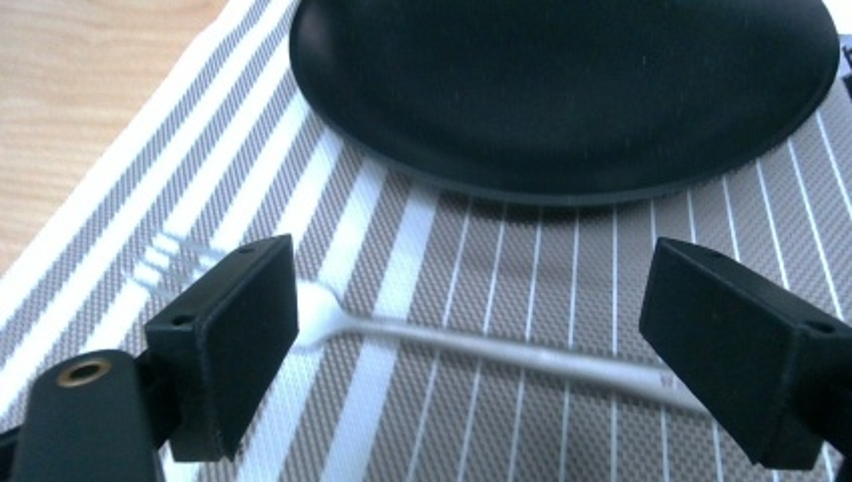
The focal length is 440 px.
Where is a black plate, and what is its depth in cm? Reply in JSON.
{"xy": [561, 91], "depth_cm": 18.1}
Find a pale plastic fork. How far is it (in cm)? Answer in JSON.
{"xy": [473, 348], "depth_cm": 12.7}
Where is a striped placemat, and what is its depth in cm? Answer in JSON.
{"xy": [561, 250], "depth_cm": 14.5}
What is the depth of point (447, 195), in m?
0.16
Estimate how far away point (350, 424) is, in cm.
12.1
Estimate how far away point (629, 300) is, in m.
0.13
